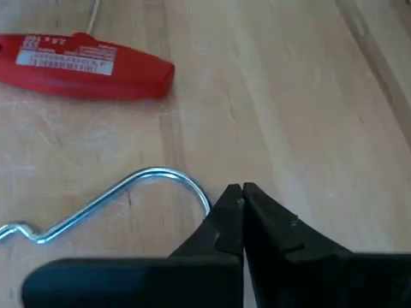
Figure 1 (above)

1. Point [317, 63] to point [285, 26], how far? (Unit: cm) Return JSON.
{"answer_cm": 2.8}
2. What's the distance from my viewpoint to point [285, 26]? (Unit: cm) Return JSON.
{"answer_cm": 15.2}
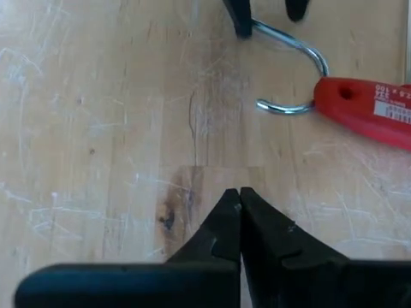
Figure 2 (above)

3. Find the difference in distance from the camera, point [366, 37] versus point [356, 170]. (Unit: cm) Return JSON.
{"answer_cm": 2.1}
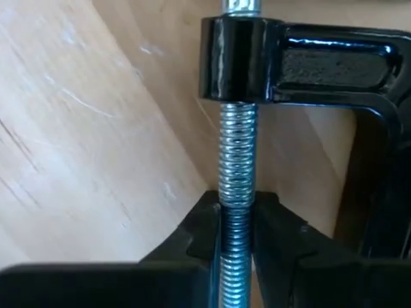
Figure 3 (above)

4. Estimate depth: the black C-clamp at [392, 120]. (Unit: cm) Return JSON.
{"answer_cm": 7.9}
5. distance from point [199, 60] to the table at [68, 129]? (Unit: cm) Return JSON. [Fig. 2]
{"answer_cm": 6.7}
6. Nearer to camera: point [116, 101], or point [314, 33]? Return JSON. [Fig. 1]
{"answer": "point [116, 101]"}
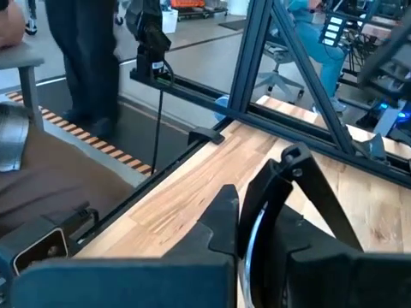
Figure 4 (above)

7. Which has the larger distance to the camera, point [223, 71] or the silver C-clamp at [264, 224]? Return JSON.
{"answer": "point [223, 71]"}
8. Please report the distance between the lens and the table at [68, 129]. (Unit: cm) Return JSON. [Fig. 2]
{"answer_cm": 12.3}
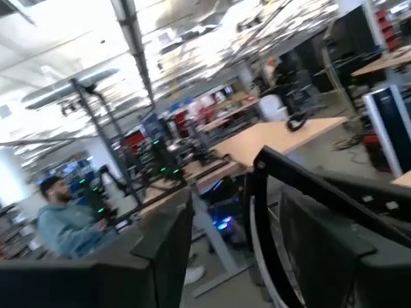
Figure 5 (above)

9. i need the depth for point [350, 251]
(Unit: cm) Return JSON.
{"answer_cm": 6.3}
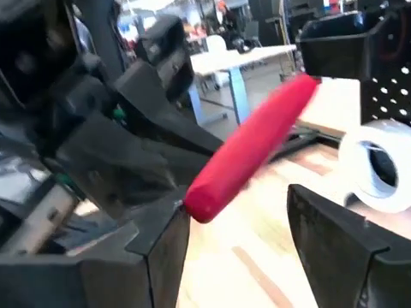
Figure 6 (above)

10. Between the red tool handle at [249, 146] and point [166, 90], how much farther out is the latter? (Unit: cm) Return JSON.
{"answer_cm": 10.8}
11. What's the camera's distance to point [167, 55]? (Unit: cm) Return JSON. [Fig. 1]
{"answer_cm": 13.3}
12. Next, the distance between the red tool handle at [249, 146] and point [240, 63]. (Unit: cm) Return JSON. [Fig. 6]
{"answer_cm": 197.8}
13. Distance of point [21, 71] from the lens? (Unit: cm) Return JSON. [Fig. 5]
{"answer_cm": 397.4}
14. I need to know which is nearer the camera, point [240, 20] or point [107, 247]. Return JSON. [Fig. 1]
{"answer": "point [107, 247]"}
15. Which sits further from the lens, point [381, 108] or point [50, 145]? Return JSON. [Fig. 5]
{"answer": "point [50, 145]"}
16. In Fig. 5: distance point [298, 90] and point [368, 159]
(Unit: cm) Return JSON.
{"answer_cm": 195.4}
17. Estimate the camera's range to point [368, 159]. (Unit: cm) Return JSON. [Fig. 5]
{"answer_cm": 264.1}
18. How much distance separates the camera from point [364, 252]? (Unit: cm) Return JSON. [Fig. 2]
{"answer_cm": 10.5}
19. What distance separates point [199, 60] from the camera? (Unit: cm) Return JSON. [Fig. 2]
{"answer_cm": 13.3}
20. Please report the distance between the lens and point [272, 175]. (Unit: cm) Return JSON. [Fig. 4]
{"answer_cm": 7.7}
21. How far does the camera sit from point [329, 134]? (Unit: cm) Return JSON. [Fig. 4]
{"answer_cm": 52.5}
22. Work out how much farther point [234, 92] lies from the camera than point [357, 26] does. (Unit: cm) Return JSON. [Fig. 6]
{"answer_cm": 179.3}
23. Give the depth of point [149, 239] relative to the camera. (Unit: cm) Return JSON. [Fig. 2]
{"answer_cm": 10.8}
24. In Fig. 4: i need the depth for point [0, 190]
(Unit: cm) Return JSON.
{"answer_cm": 42.5}
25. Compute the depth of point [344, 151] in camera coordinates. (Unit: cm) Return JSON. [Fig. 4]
{"answer_cm": 49.6}
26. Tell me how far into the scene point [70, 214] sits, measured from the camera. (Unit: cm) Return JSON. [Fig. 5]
{"answer_cm": 231.5}
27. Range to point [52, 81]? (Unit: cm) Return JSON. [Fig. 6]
{"answer_cm": 14.2}
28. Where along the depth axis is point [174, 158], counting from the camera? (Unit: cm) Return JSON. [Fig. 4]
{"answer_cm": 43.0}
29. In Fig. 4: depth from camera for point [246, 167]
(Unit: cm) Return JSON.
{"answer_cm": 44.6}
